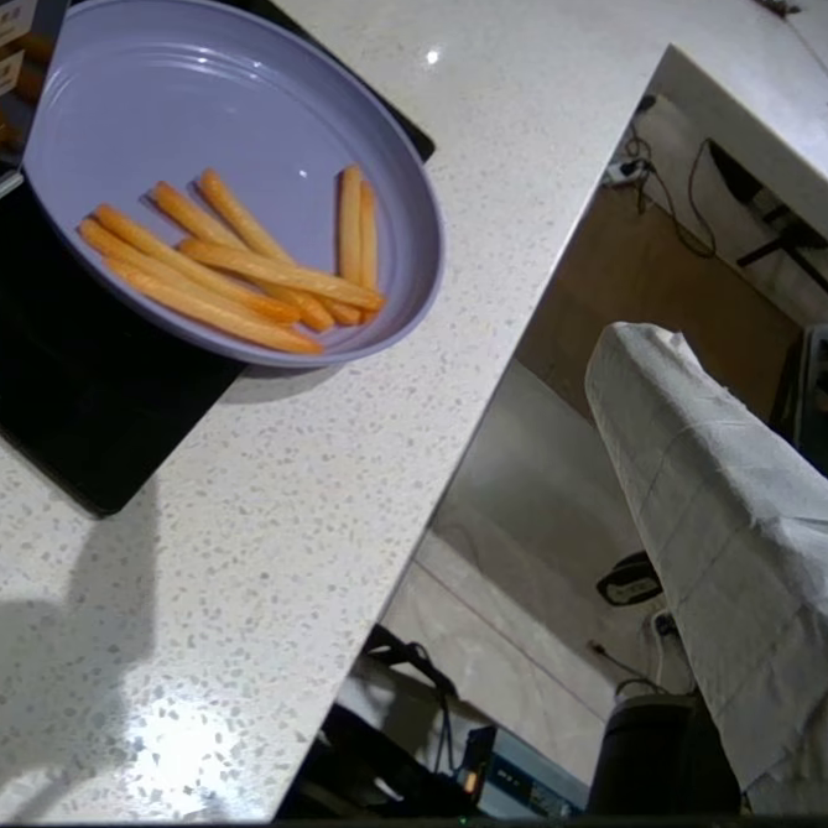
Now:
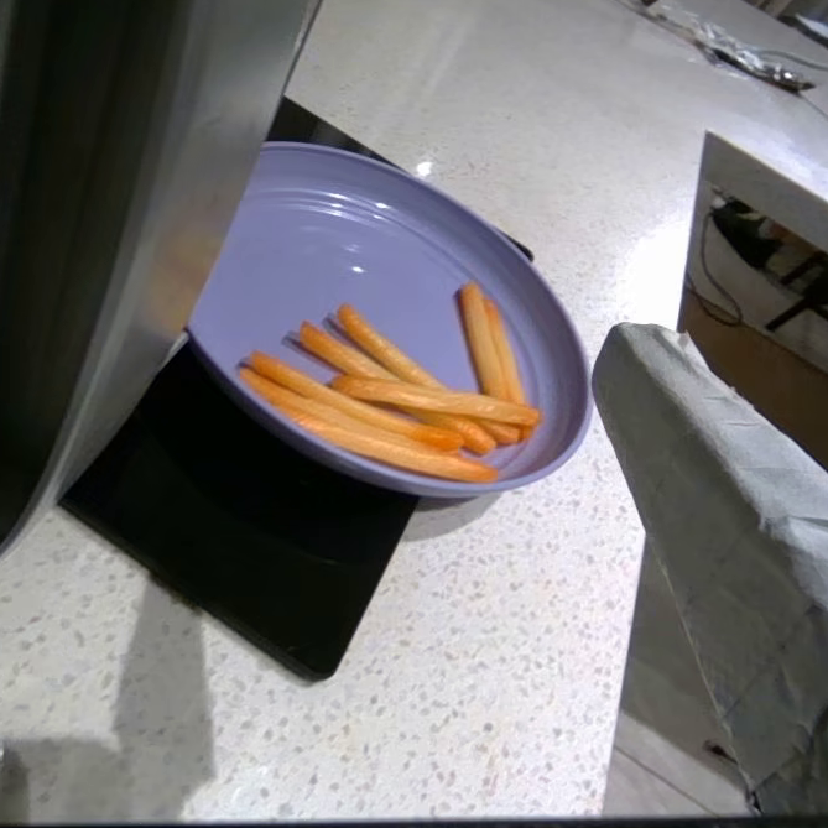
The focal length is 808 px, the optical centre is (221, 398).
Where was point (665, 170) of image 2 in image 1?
[609, 78]
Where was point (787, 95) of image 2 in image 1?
[773, 18]
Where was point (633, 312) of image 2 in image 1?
[529, 218]
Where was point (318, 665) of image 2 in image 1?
[104, 502]
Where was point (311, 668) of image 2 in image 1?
[96, 504]
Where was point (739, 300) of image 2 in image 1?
[716, 231]
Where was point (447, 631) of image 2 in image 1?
[247, 489]
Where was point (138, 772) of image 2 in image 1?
out of view
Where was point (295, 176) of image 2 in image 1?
[189, 32]
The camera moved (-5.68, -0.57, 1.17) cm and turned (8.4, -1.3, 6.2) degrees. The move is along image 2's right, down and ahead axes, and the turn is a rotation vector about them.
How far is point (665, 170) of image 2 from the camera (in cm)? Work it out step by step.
Match in image 1: (609, 78)
Lens distortion: small
Without the rotation = (609, 78) rotated by (-8.4, 1.3, -6.2) degrees = (583, 167)
Shift in x = 583 - 665 = -82 px
Pixels from centre = 583 - 221 = 362 px
Depth = (focal length * move right - pixels from centre * move ahead) / shift = (808 * (-5.68) - 362 * 1.17) / (-82) = (-4589.44 - 423.54) / (-82) = -5012.98 / (-82) = 61.1 cm
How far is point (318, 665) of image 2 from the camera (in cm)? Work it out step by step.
Match in image 1: (104, 502)
Lens distortion: small
Without the rotation = (104, 502) rotated by (-8.4, 1.3, -6.2) degrees = (138, 636)
Shift in x = 138 - 318 = -180 px
Pixels from centre = 138 - 221 = -83 px
Depth = (focal length * move right - pixels from centre * move ahead) / shift = (808 * (-5.68) - (-83) * 1.17) / (-180) = (-4589.44 - (-97.11)) / (-180) = -4492.33 / (-180) = 25.0 cm
